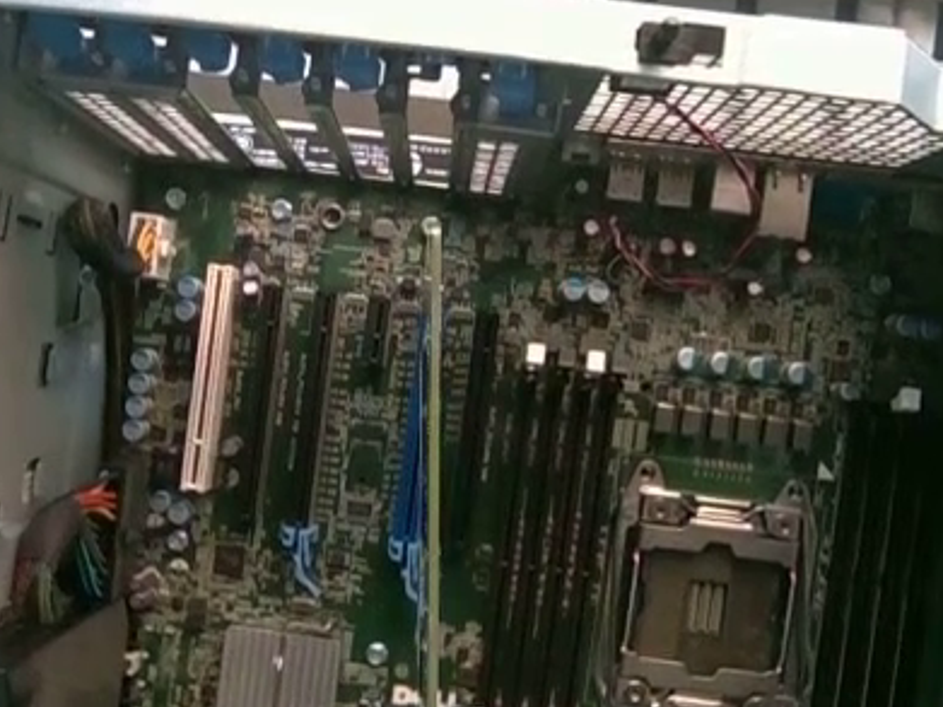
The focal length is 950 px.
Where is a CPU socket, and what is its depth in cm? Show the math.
Pixel: (703, 582)
Opposite edges: (610, 593), (795, 614)
Size in pixels = √((795 − 610)² + (614 − 593)²) = 186 px
Physical size ≈ 7.0 cm
Depth = focal length × physical size / size in pixels = 950 × 7.0 / 186 = 35.8 cm
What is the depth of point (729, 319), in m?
0.36
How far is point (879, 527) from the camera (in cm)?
35.4
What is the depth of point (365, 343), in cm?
36.3
